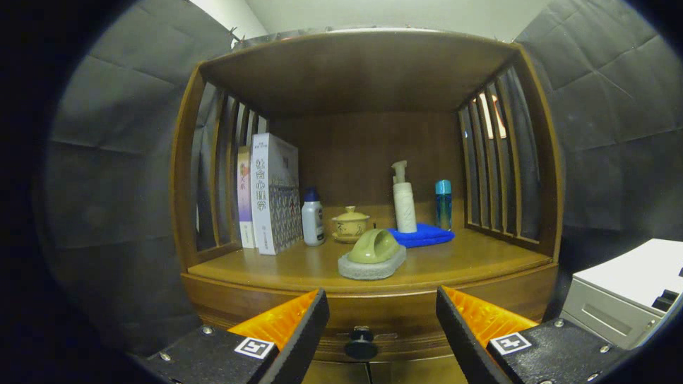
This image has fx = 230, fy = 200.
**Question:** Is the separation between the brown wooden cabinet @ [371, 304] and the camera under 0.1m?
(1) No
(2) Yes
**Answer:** 1

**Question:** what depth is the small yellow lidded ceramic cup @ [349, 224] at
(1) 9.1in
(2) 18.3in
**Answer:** 2

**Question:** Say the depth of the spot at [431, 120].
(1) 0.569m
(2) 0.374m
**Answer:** 1

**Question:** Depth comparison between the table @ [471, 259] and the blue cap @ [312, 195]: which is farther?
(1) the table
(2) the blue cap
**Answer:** 2

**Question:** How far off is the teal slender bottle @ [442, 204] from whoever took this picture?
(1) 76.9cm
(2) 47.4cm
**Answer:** 2

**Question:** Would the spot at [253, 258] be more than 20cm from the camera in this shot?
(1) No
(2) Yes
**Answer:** 2

